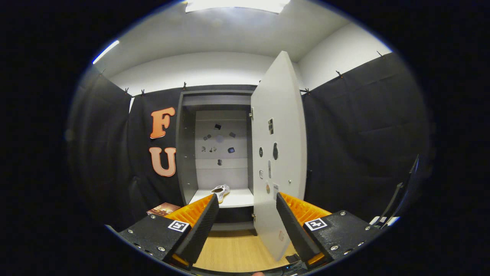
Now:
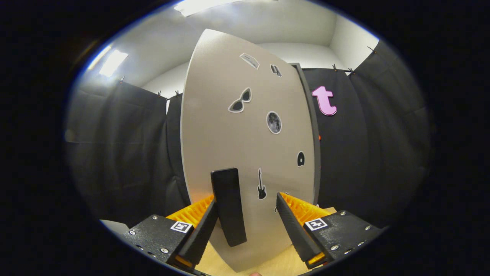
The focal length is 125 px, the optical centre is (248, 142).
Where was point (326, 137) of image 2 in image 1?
hidden
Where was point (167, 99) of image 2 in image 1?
[131, 97]
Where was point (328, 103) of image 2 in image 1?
hidden
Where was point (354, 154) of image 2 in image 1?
hidden
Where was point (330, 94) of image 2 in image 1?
hidden
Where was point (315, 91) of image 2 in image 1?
hidden
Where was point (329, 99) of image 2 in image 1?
hidden
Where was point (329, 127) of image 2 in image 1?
hidden
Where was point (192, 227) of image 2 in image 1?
on the gripper
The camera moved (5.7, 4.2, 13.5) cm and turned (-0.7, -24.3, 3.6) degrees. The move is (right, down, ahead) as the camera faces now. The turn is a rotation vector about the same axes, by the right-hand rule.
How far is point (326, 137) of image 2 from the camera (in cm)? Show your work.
Match in image 1: hidden, so can't triangulate
Estimated depth: about 81.1 cm
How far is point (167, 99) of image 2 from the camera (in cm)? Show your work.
Match in image 1: (131, 97)
Lens distortion: too large to triangulate
Estimated depth: about 110.1 cm
